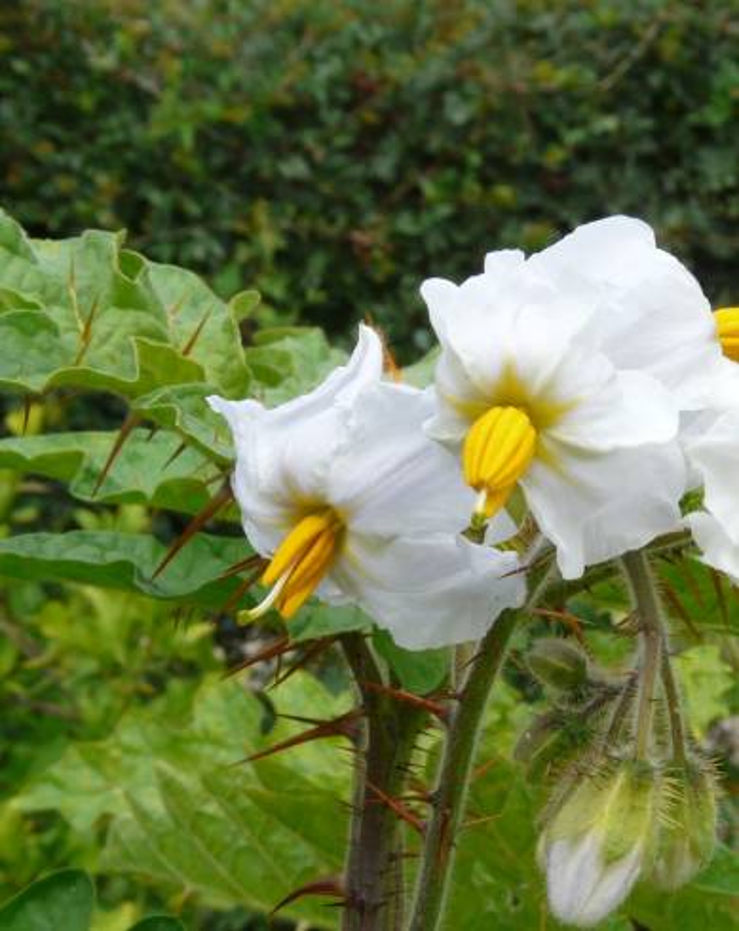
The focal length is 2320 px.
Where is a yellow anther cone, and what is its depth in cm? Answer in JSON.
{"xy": [498, 455], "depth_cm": 22.0}
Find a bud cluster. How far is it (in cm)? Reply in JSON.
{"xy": [608, 795], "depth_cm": 25.3}
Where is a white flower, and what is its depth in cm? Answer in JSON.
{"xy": [551, 411], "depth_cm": 22.8}
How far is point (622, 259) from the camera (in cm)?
23.4
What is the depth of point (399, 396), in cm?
23.3
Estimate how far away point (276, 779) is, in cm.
34.1
